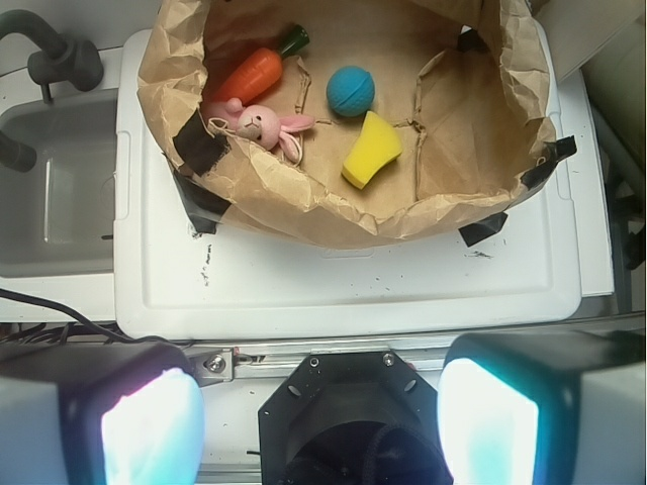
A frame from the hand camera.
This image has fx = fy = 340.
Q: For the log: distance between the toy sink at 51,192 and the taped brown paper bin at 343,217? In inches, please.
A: 12.6 inches
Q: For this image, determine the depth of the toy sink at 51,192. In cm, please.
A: 32.1 centimetres
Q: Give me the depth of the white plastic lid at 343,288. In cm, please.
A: 29.1 centimetres
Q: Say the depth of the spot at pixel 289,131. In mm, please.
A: 287 millimetres
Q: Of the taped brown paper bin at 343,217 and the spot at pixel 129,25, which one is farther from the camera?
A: The spot at pixel 129,25
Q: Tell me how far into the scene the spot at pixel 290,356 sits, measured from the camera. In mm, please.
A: 288 millimetres
